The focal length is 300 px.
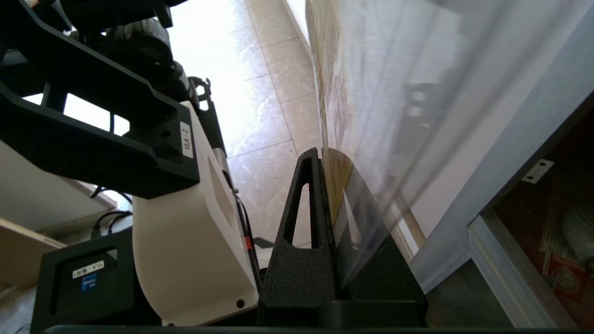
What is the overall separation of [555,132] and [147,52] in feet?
1.768

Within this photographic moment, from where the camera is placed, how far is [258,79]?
6.622 ft

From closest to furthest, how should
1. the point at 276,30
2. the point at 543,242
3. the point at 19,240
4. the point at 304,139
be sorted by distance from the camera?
the point at 543,242, the point at 19,240, the point at 304,139, the point at 276,30

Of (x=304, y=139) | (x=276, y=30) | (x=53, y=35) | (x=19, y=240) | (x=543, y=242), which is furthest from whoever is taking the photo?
(x=276, y=30)

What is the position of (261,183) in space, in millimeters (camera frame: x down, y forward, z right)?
(80, 1559, -191)

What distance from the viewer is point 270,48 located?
2186mm

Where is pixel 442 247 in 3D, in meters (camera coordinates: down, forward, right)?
(0.132, 0.497, 0.236)

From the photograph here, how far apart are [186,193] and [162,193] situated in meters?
0.018

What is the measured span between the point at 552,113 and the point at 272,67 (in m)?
1.982

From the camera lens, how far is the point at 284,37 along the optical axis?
7.329 feet

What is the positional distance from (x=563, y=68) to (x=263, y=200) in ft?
4.466

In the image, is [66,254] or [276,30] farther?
[276,30]

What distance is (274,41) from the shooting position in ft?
7.296

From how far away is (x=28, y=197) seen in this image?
3.974ft

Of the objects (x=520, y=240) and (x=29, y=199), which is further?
(x=29, y=199)

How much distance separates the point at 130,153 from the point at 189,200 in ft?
0.195

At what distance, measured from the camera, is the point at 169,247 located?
26.0 centimetres

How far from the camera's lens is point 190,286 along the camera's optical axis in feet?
1.097

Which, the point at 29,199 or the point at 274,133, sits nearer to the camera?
the point at 29,199

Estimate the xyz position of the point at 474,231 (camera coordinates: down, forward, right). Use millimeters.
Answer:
(82, 390, 227)

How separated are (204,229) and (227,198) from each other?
0.525 feet

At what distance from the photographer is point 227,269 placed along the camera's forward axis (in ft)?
1.100

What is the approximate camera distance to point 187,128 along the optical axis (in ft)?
0.895
